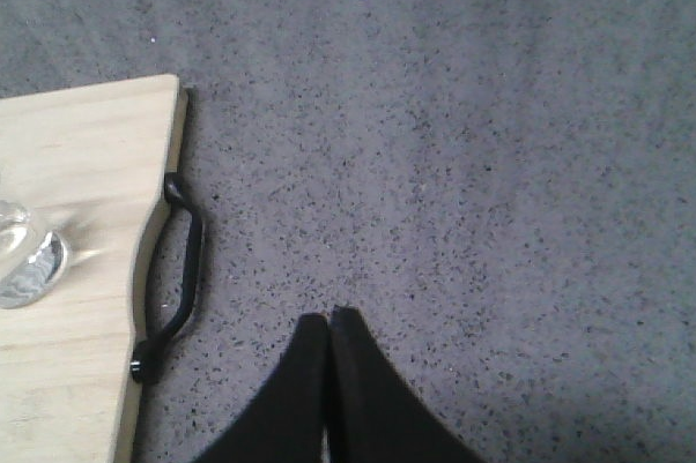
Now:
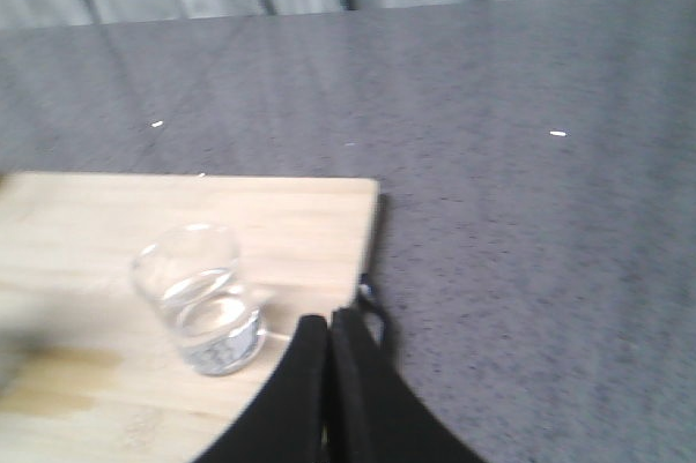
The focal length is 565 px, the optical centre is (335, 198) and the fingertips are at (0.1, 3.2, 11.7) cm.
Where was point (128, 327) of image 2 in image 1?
out of view
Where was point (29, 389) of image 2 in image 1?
out of view
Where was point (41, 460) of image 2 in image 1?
out of view
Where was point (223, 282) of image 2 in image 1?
[3, 213]
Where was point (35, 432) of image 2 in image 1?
out of view
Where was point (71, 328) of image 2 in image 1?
out of view
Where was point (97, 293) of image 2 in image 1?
out of view
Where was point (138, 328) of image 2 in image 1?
out of view
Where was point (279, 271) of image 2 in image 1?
[78, 188]
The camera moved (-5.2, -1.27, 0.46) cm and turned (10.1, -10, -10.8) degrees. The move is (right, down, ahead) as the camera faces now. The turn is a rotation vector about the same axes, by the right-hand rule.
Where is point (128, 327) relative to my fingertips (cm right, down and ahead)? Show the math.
In image 1: out of view, so can't triangulate
Depth: about 30.4 cm
Right of the camera = (x - centre x) * depth / focal length = (128 - 335) * 30.4 / 565 = -11.1 cm
Down from the camera = (y - centre y) * depth / focal length = (327 - 198) * 30.4 / 565 = 6.9 cm
Offset = (right, down, depth) - fingertips = (-11.1, 6.9, 30.4) - (0.1, 3.2, 11.7) = (-11.2, 3.7, 18.7) cm
If I closed now, would that point be between the fingertips? no
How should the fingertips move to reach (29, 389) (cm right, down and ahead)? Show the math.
In image 1: out of view, so can't triangulate
Depth: about 28.2 cm
Right of the camera: about -15.1 cm
Down from the camera: about 9.4 cm
Offset = (right, down, depth) - fingertips = (-15.1, 9.4, 28.2) - (0.1, 3.2, 11.7) = (-15.2, 6.2, 16.5) cm
If I closed now, would that point be between the fingertips? no
